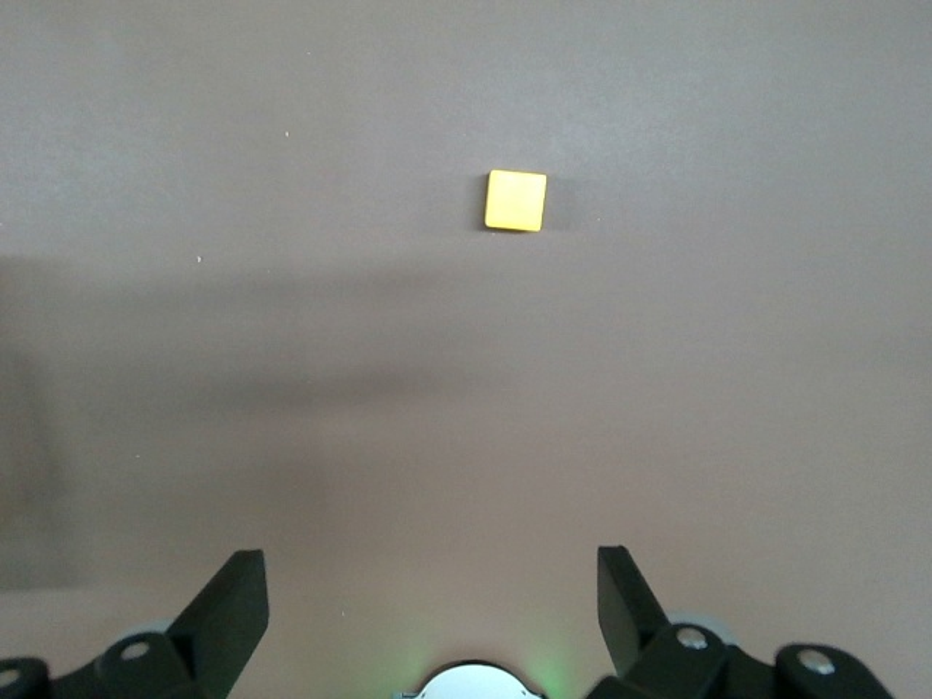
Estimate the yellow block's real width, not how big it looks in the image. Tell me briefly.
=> It measures about 5.1 cm.
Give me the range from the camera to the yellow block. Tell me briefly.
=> Estimated at 51.8 cm.
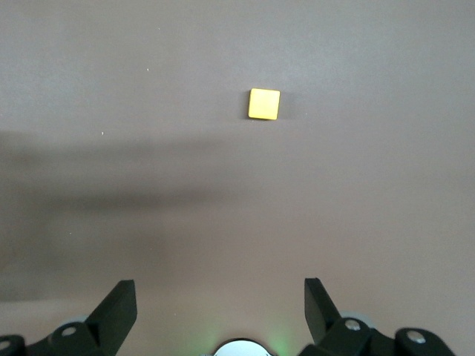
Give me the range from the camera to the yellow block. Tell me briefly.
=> Estimated at 51.8 cm.
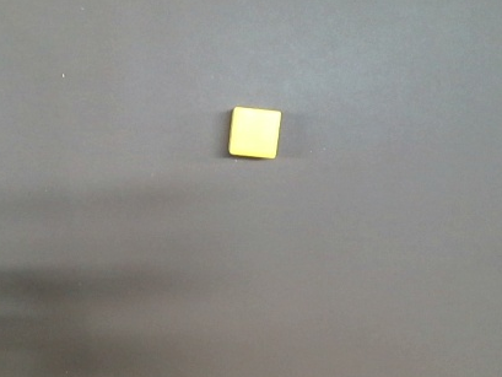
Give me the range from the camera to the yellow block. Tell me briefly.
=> Estimated at 52.0 cm.
